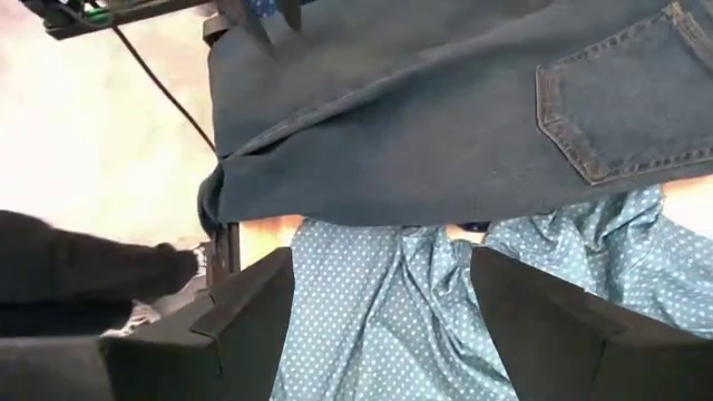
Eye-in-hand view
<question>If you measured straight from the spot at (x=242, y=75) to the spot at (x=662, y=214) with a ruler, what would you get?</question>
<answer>18.6 inches</answer>
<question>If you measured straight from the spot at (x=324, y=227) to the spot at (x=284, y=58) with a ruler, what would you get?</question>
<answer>8.3 inches</answer>
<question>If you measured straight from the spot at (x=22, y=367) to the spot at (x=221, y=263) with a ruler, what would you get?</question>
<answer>15.2 inches</answer>
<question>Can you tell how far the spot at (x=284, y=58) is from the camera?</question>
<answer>17.1 inches</answer>
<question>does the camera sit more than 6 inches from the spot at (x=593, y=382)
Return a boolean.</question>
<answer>false</answer>
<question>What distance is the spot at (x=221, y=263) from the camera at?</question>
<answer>15.7 inches</answer>
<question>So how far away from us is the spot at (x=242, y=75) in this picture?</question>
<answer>17.8 inches</answer>
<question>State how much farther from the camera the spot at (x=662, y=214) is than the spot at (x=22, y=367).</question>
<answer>11.6 inches</answer>
